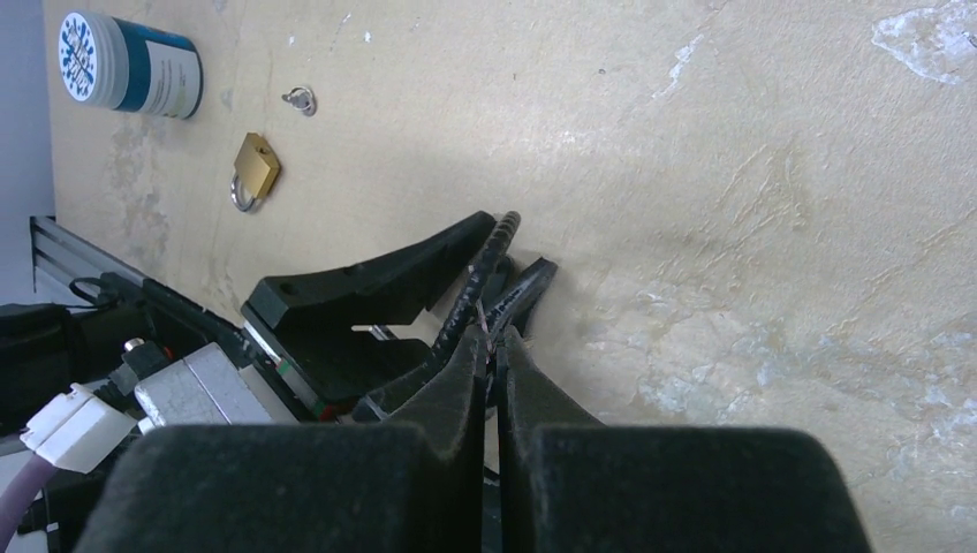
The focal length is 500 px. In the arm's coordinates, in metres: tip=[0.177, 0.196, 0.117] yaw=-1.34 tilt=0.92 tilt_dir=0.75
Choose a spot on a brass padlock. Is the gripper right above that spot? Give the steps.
Brass padlock: at (256, 164)
Going straight down, the gripper lands at: (618, 291)
Error right in the image: about -0.260 m
Error up in the image: about 0.074 m
Image right, in the arm's axes = (cos(yaw), sin(yaw)) = (cos(-1.34), sin(-1.34)) = (0.229, -0.973)
Image up, in the arm's axes = (-sin(yaw), cos(yaw)) = (0.973, 0.229)
Move = error right * image right + error up * image up = -0.260 * (0.229, -0.973) + 0.074 * (0.973, 0.229) = (0.012, 0.270) m
Goal = tip + move = (0.177, 0.196) + (0.012, 0.270) = (0.189, 0.466) m
Length of the move = sqrt(0.012^2 + 0.270^2) = 0.270 m
Lined up (within 0.02 m)? 0.270 >= 0.02, so no
